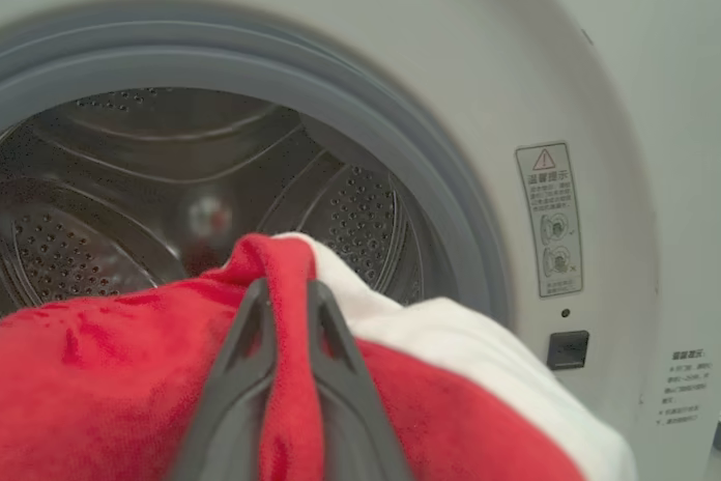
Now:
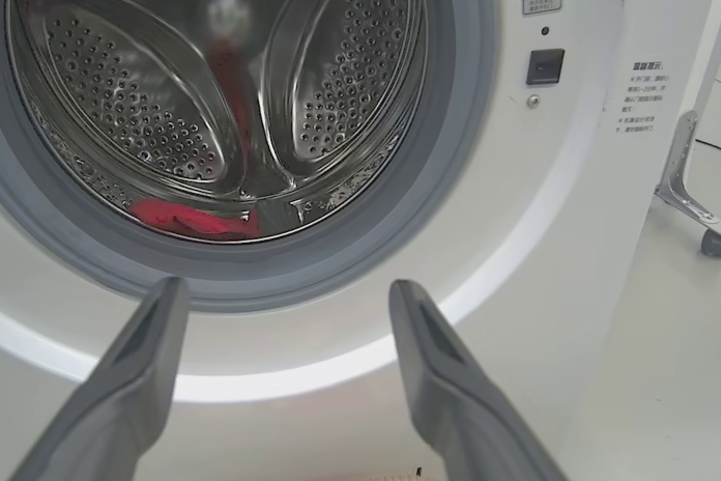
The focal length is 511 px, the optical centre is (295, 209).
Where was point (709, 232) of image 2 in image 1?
[720, 427]
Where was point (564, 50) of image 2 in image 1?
[588, 332]
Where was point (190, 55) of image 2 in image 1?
[163, 254]
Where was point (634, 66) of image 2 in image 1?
[673, 356]
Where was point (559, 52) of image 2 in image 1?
[583, 334]
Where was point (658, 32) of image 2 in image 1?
[696, 318]
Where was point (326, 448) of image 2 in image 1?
out of view
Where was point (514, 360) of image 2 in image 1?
out of view
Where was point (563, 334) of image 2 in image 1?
out of view
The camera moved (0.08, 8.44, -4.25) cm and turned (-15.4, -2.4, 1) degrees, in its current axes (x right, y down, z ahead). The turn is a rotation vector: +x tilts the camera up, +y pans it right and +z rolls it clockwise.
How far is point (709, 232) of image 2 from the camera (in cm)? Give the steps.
Same point in image 1: (720, 427)
Lens distortion: too large to triangulate
Depth ≈ 89.9 cm
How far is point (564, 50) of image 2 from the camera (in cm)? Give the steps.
Same point in image 1: (588, 332)
Lens distortion: small
With the camera's turn undone = (588, 332) rotated by (15.4, 2.4, -1) degrees = (610, 188)
Shift in y = 188 − 50 = 138 px
Pixels from centre = 188 − 209 = -21 px
Depth = (focal length × move down − pixels from centre × move ahead) / shift = (511 × 8.44 − (-21) × (-4.25)) / 138 = (4312.84 − 89.25) / 138 = 4223.59 / 138 = 30.6 cm
